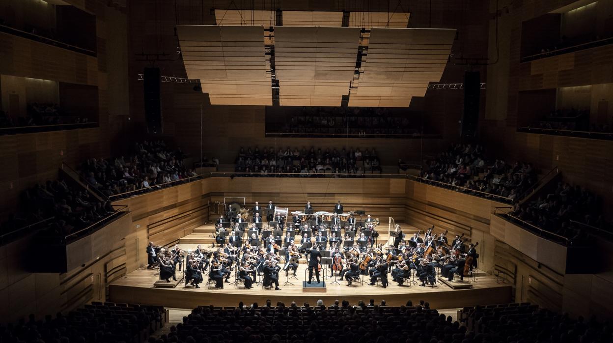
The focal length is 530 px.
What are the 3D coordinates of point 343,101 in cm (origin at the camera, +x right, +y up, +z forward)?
(152, 288, 2191)

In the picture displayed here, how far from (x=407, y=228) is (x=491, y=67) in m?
6.43

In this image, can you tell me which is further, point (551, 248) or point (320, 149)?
point (320, 149)

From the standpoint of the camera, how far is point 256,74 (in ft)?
57.1

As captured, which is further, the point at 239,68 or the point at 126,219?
the point at 239,68

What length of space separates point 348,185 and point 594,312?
10073 millimetres

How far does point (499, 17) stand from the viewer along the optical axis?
59.8 ft

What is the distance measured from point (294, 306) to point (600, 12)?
38.6 feet

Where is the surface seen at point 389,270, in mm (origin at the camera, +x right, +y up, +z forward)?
(2234, -2659, 14281)

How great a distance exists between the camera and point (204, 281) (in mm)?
13609

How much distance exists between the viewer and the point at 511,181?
14953mm

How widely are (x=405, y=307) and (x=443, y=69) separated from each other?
9099mm

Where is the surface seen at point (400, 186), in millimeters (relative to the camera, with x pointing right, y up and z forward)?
(3468, -574, 19609)

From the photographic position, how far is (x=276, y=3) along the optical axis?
19.2m

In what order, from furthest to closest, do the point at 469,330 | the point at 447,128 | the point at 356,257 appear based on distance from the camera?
the point at 447,128, the point at 356,257, the point at 469,330

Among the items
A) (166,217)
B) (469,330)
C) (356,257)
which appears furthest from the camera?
(166,217)

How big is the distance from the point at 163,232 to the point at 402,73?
30.3ft

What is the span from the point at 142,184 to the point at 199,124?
5475mm

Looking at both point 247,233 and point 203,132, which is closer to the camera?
point 247,233

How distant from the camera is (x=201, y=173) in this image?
19438mm

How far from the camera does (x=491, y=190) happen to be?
1523cm

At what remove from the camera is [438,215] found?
693 inches

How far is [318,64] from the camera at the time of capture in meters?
16.9
